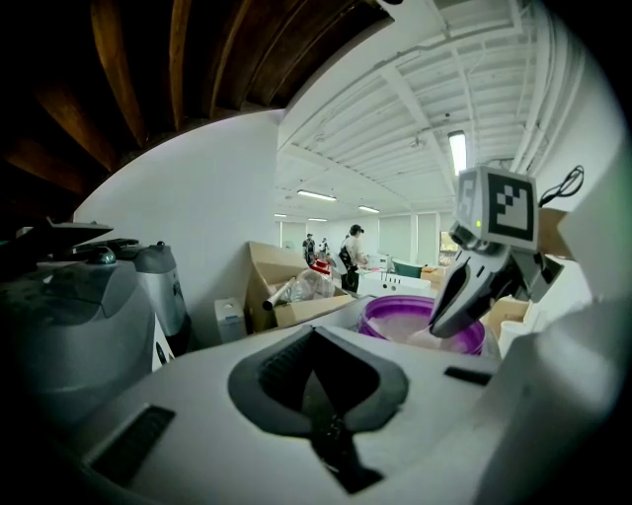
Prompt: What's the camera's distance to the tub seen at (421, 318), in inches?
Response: 8.5 inches.

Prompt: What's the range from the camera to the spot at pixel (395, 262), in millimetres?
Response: Its depth is about 5162 millimetres.

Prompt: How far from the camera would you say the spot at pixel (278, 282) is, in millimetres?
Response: It's about 1183 millimetres away.

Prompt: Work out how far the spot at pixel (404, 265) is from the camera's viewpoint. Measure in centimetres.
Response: I'd estimate 473.2 centimetres.

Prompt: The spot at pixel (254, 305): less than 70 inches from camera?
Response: yes

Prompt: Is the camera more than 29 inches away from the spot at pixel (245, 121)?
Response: yes

